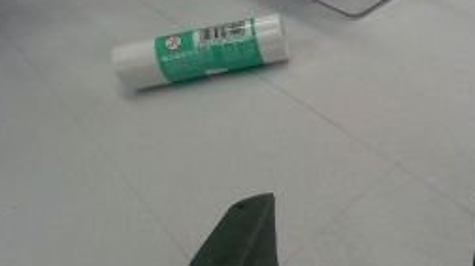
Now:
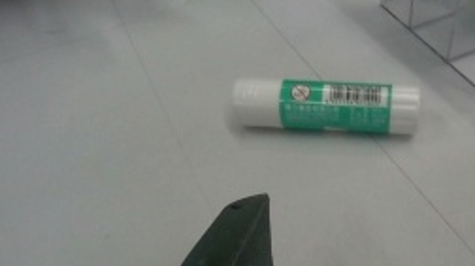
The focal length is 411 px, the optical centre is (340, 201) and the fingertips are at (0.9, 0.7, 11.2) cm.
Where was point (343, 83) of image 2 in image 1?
[211, 27]
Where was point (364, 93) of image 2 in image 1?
[230, 29]
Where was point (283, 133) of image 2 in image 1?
[171, 87]
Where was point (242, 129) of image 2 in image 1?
[132, 93]
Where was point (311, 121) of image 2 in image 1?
[191, 67]
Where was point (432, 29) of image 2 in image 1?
out of view
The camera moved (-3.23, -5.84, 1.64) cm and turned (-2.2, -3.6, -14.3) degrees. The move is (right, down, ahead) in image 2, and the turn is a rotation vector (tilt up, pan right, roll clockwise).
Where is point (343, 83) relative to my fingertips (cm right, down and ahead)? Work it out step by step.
Match in image 1: (211, 27)
Lens distortion: small
Without the rotation = (211, 27) rotated by (2.2, 3.6, 14.3) degrees = (285, -13)
Parallax in y = -13 − 83 = -96 px
Pixels from centre = -13 − 201 = -214 px
Depth = (focal length × move down − pixels from centre × move ahead) ÷ parallax = (411 × (-5.84) − (-214) × 1.64) ÷ (-96) = (-2400.24 − (-350.96)) ÷ (-96) = -2049.28 ÷ (-96) = 21.3 cm
Right of the camera = (x − centre x) × depth ÷ focal length = (343 − 340) × 21.3 ÷ 411 = 0.2 cm
Down from the camera = (y − centre y) × depth ÷ focal length = (83 − 201) × 21.3 ÷ 411 = -6.1 cm
Offset = (right, down, depth) − fingertips = (0.2, -6.1, 21.3) − (0.9, 0.7, 11.2) = (-0.7, -6.8, 10.1) cm
Between the fingers? no
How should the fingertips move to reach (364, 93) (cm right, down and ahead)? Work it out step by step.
Match in image 1: (230, 29)
Lens distortion: small
Without the rotation = (230, 29) rotated by (2.2, 3.6, 14.3) degrees = (303, -7)
Parallax in y = -7 − 93 = -100 px
Pixels from centre = -7 − 201 = -208 px
Depth = (focal length × move down − pixels from centre × move ahead) ÷ parallax = (411 × (-5.84) − (-208) × 1.64) ÷ (-100) = (-2400.24 − (-341.12)) ÷ (-100) = -2059.12 ÷ (-100) = 20.6 cm
Right of the camera = (x − centre x) × depth ÷ focal length = (364 − 340) × 20.6 ÷ 411 = 1.2 cm
Down from the camera = (y − centre y) × depth ÷ focal length = (93 − 201) × 20.6 ÷ 411 = -5.4 cm
Offset = (right, down, depth) − fingertips = (1.2, -5.4, 20.6) − (0.9, 0.7, 11.2) = (0.3, -6.1, 9.4) cm
Between the fingers? no
